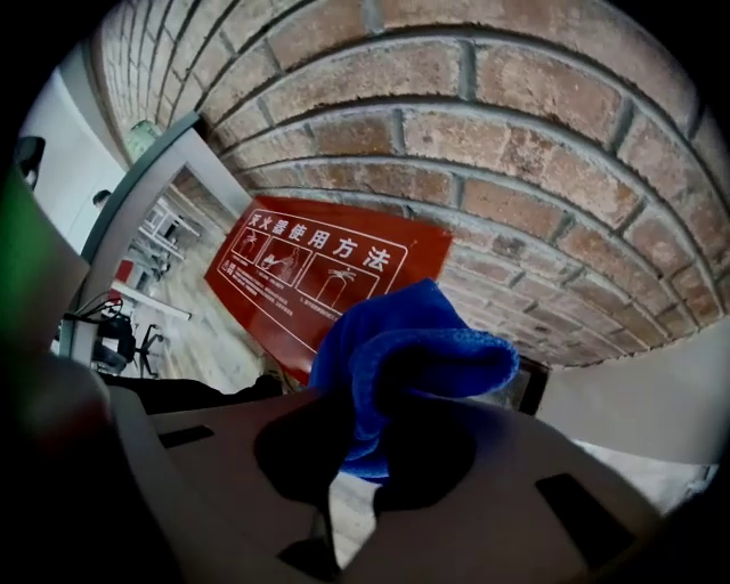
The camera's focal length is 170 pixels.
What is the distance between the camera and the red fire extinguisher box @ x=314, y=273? 17.9 cm
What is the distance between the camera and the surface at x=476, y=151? 11.6 cm
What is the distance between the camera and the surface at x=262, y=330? 17.4 cm
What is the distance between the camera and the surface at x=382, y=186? 21.0 cm
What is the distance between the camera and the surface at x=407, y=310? 11.4 cm
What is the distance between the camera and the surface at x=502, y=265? 21.8 cm
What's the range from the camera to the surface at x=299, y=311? 16.9 cm
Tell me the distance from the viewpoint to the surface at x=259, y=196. 27.5 cm
